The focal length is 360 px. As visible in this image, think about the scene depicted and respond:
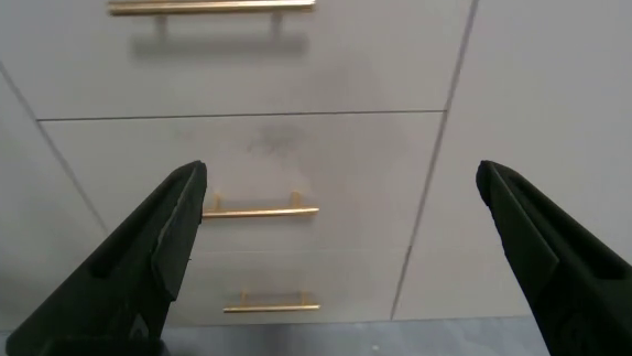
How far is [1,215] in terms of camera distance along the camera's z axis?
43.9cm

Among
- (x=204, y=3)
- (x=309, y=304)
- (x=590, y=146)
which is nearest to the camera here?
(x=204, y=3)

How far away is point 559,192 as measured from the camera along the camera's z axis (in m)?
0.443

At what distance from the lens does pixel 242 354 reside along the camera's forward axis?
2.342 ft

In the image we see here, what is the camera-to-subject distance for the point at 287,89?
1.091 ft

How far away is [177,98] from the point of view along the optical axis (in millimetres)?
335

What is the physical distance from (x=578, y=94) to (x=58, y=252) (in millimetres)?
649

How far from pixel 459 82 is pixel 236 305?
493 millimetres

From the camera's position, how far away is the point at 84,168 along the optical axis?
15.24 inches

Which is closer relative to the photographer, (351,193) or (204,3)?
(204,3)

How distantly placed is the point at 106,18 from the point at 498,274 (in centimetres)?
61.2

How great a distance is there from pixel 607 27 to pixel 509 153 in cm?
14.2

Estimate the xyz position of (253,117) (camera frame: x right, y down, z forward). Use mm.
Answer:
(-60, -59, 352)

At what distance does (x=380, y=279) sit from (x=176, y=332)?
46.3cm

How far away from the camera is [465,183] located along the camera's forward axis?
0.424 meters

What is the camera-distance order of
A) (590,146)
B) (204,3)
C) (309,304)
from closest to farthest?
(204,3), (590,146), (309,304)

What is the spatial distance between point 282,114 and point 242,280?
0.311 m

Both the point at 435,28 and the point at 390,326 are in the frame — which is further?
the point at 390,326

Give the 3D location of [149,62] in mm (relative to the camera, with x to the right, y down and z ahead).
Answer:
(-142, -99, 310)

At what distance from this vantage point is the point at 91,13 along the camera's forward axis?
0.281m

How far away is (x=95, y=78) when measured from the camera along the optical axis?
1.043ft

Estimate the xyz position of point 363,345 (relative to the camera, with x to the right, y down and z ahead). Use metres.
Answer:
(0.096, 0.334, 0.717)
